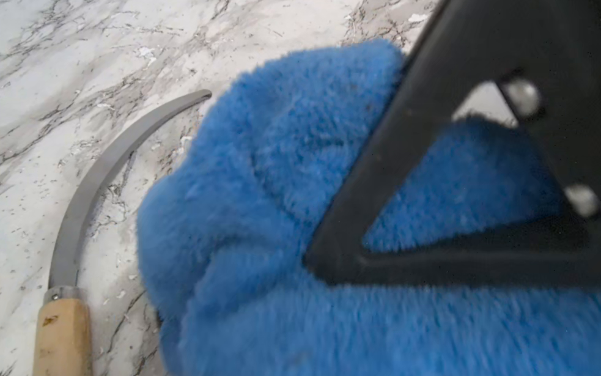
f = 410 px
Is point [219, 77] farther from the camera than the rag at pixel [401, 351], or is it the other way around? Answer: point [219, 77]
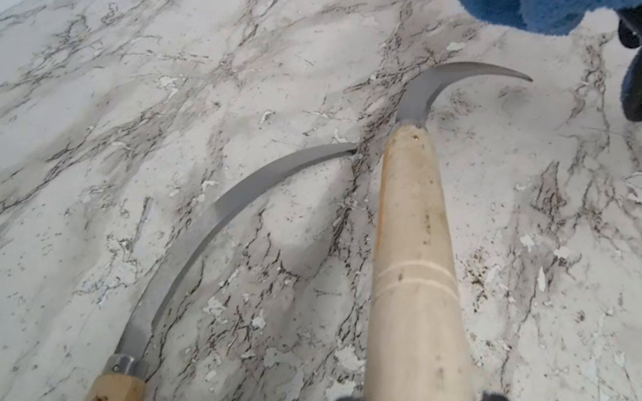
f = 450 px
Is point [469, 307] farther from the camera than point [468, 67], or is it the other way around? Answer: point [468, 67]
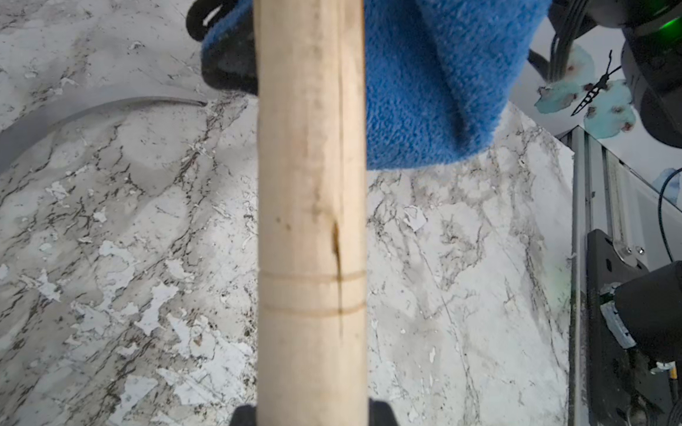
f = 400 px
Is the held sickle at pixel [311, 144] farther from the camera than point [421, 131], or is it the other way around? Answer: point [421, 131]
